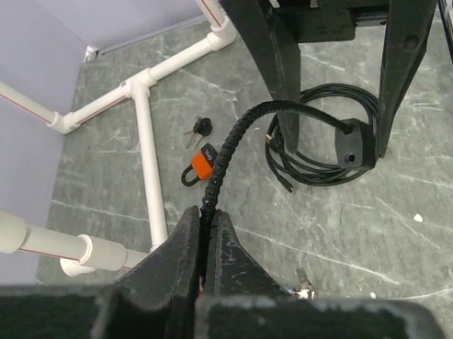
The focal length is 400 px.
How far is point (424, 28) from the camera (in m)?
0.19
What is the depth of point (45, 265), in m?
0.71
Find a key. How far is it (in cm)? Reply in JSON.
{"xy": [202, 128], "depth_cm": 65.4}
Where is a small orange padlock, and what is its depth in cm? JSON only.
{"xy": [202, 163], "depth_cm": 61.4}
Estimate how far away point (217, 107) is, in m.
0.67
